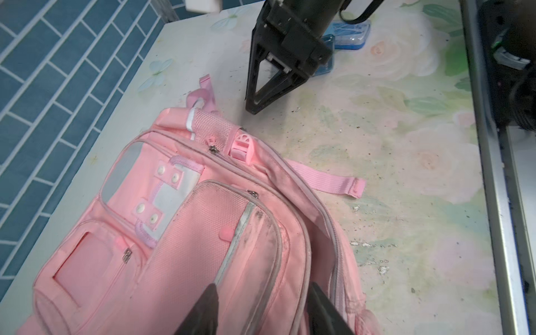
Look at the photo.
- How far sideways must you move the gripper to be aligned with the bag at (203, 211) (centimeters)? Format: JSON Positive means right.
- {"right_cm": -6.2}
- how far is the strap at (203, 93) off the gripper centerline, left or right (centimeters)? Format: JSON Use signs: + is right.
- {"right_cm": -11.6}
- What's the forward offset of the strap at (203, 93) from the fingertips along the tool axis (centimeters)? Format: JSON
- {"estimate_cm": 37.6}
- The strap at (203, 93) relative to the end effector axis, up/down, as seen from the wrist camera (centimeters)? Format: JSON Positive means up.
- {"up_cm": 6.7}
